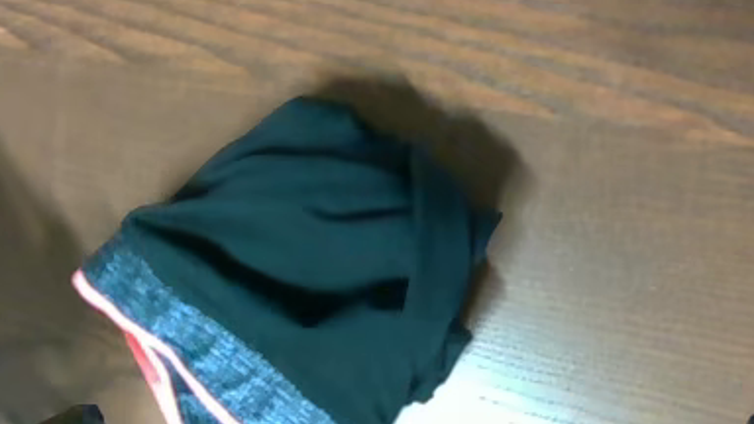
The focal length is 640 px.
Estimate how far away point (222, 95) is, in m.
0.380
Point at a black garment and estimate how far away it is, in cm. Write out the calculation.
Pixel: (291, 273)
Opposite edges: (178, 194), (405, 402)
Apparent span = sqrt((405 - 178)**2 + (402 - 194)**2) = 308 px
True span ~ 16.0 cm
Depth = focal length * true span / apparent span = 640 * 16.0 / 308 = 33.2 cm
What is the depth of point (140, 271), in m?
0.332
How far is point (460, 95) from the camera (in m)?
0.347
